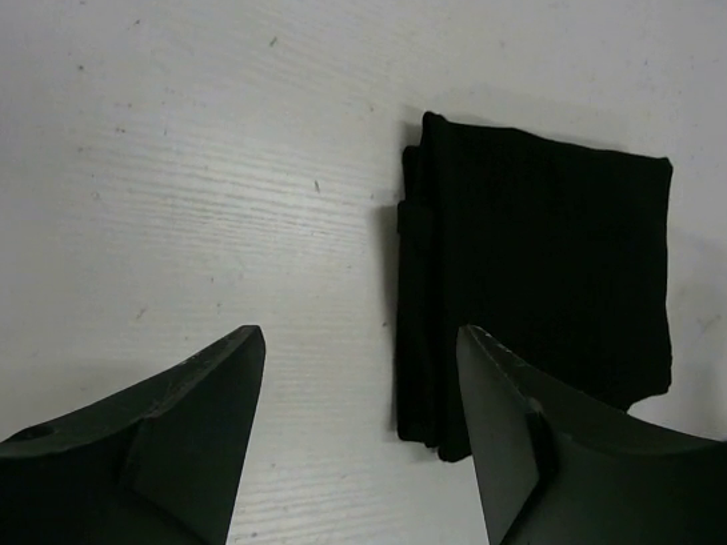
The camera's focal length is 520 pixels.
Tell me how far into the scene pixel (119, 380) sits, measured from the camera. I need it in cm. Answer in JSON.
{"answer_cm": 19.0}
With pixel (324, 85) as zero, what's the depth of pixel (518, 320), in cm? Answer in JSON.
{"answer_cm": 4.2}
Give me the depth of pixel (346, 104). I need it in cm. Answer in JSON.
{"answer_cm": 24.7}
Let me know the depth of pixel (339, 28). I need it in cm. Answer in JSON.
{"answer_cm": 24.6}
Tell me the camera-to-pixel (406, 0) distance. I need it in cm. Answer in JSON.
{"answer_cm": 26.9}
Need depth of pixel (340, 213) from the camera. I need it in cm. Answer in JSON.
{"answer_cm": 24.2}
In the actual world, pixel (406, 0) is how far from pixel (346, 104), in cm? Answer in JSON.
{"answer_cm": 7.2}
